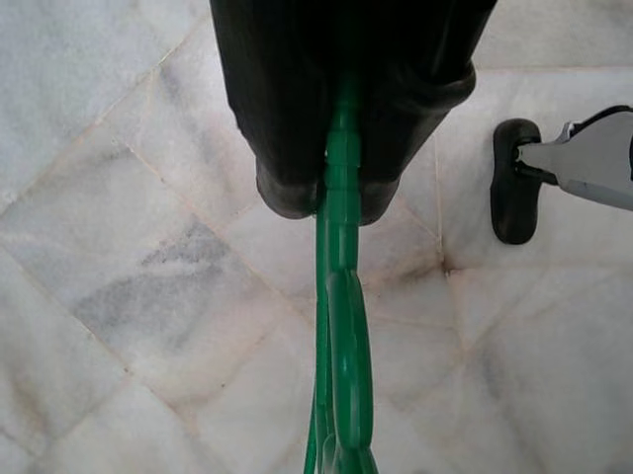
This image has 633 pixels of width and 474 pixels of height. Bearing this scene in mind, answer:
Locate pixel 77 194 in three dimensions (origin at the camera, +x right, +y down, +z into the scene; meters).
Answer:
(-0.378, -0.082, 0.618)

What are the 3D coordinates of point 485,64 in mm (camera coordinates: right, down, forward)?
(264, -283, 608)

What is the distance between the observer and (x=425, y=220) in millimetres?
617

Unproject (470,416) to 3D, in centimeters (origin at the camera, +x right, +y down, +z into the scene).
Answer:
(24.8, 27.4, 62.6)

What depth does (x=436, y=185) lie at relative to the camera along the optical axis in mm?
615

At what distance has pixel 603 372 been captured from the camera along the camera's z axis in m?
0.626

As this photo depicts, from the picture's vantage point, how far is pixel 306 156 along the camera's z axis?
6.8 cm

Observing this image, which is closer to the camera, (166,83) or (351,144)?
(351,144)

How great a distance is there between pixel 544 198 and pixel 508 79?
0.196 meters

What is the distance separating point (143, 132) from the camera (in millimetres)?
614

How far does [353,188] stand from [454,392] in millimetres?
645

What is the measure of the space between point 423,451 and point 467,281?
282 mm

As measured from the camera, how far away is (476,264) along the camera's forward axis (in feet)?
2.025

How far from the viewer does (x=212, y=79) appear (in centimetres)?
61.2

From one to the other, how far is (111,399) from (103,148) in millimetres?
403

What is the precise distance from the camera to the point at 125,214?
2.032 feet

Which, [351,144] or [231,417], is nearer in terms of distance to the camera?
[351,144]

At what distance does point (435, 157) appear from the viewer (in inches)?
24.14

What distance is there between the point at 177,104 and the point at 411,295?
47.6cm

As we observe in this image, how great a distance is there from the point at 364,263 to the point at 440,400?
252 mm

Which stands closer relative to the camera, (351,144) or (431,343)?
(351,144)
